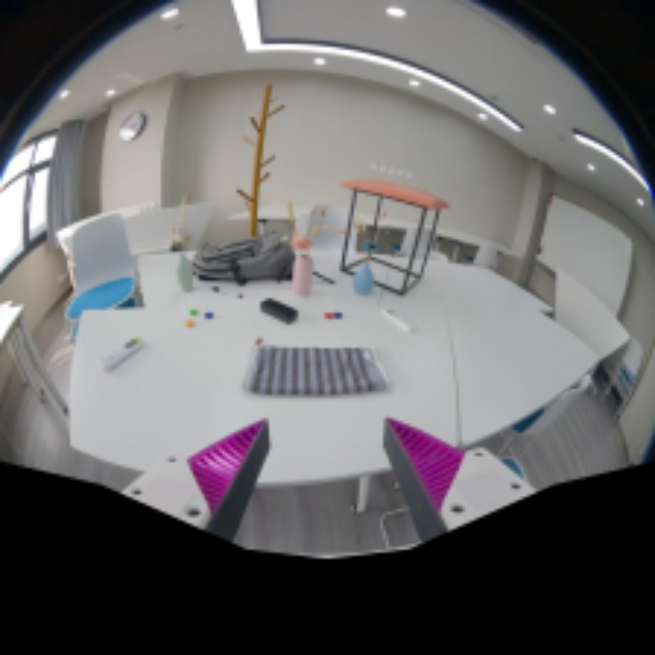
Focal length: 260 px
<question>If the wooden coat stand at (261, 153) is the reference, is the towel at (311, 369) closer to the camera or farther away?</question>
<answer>closer</answer>
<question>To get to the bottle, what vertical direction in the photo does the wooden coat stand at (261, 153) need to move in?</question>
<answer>down</answer>
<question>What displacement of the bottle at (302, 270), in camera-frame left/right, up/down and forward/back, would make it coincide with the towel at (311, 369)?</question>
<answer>right: 52 millimeters; down: 321 millimeters; back: 284 millimeters</answer>
